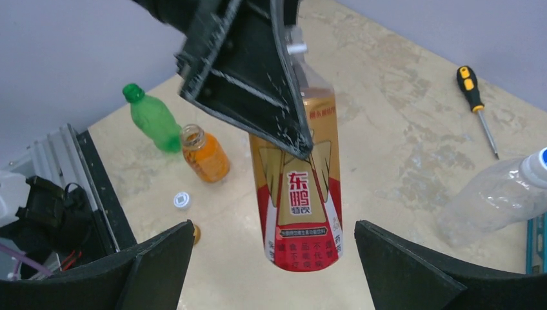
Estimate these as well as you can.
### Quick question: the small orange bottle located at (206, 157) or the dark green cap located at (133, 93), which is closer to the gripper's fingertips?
the small orange bottle

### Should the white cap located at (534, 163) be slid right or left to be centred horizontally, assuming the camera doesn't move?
left

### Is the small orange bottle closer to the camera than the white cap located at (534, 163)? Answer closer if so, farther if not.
farther

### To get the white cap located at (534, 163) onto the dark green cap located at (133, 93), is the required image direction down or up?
up

